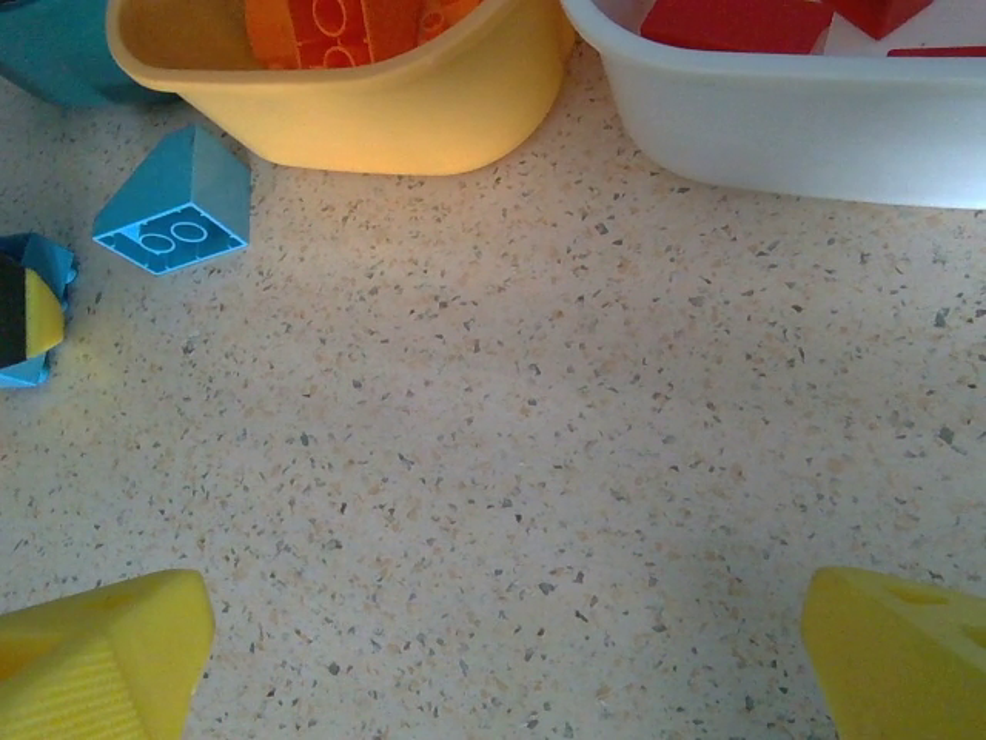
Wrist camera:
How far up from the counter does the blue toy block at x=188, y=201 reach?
3.2 cm.
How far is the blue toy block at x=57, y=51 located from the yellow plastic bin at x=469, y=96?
19.8 cm.
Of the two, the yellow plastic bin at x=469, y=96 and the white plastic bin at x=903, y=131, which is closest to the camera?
The white plastic bin.
